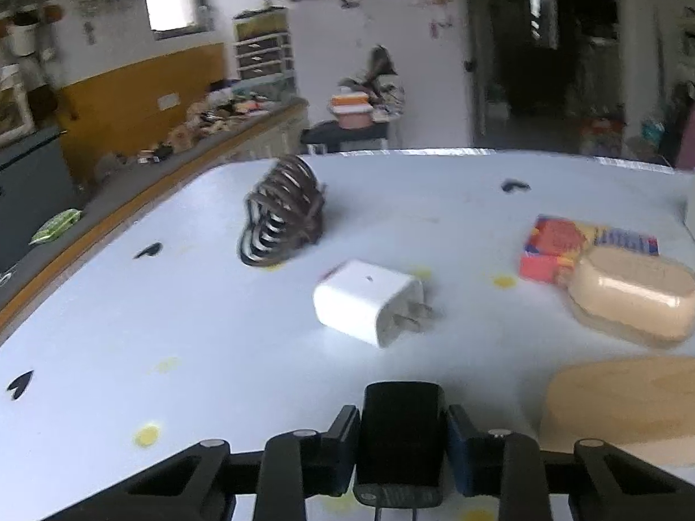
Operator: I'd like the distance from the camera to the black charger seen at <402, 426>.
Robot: 13.5cm
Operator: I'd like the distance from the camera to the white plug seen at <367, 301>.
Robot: 20.0cm
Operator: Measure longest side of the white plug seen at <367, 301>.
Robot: 5.9cm
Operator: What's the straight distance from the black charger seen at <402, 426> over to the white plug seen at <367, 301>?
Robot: 8.0cm
